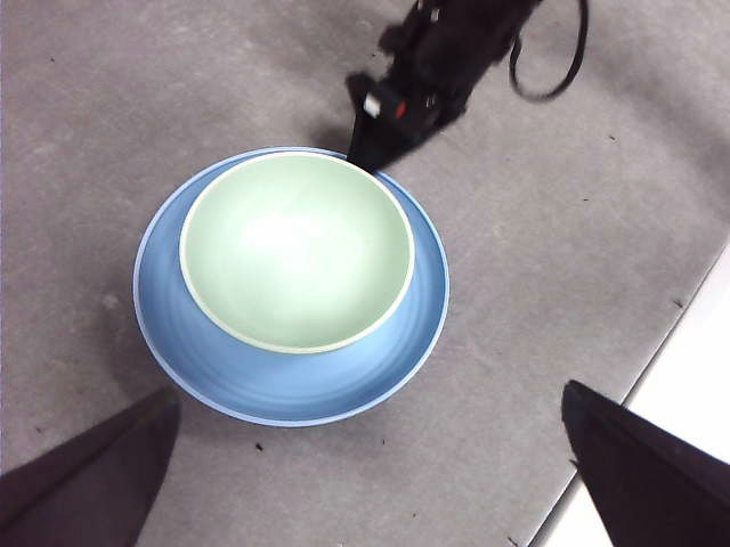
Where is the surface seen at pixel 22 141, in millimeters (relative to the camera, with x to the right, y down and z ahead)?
(-259, -98, 383)

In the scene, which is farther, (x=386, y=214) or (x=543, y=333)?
(x=543, y=333)

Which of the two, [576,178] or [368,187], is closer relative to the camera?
[368,187]

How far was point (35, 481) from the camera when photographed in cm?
8.1

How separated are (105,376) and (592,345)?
1.064 ft

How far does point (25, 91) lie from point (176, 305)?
0.25 metres

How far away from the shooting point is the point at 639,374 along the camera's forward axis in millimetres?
366

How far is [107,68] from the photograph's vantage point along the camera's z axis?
0.42 meters

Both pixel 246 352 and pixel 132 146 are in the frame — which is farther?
pixel 132 146

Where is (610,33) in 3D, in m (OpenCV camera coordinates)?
(0.242, -0.246, 0.532)

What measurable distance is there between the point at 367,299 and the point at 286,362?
0.06 m

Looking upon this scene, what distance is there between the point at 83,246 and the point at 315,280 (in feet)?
0.53

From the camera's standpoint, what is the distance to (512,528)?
0.31 m

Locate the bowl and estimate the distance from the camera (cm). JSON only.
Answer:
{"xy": [295, 250], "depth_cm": 34.2}

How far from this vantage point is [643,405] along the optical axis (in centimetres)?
35.7

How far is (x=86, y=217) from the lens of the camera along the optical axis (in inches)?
14.27

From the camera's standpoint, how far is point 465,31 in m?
0.31

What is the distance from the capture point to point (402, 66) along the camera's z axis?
334 millimetres
